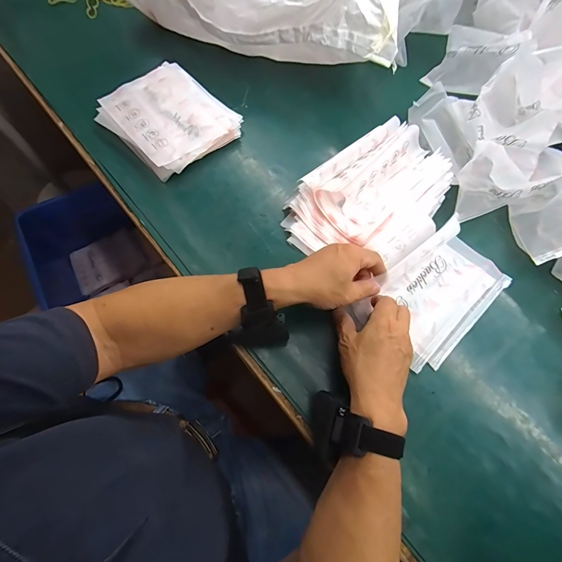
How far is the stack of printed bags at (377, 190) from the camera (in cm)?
48.1
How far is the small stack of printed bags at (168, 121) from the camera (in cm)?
54.0
